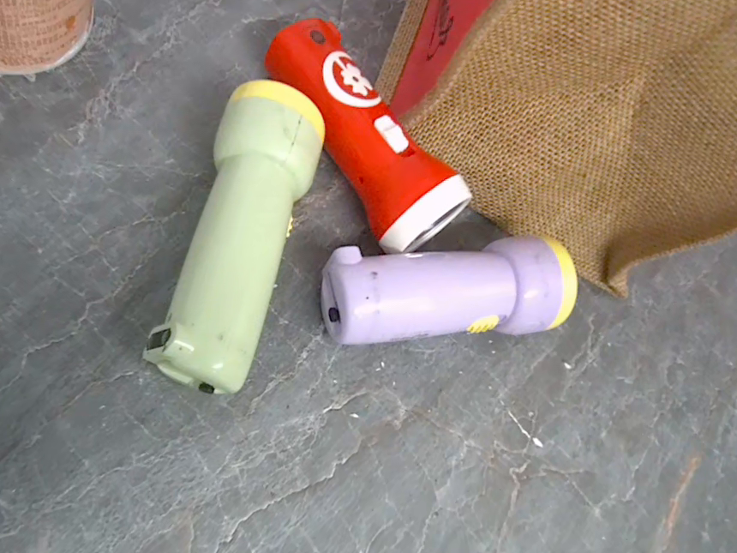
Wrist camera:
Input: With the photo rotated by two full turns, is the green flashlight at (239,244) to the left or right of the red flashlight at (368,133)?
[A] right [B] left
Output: [B]
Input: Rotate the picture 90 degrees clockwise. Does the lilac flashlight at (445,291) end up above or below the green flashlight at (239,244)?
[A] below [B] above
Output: [A]
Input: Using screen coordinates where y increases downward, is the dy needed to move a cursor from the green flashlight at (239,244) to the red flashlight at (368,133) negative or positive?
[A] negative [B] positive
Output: [A]
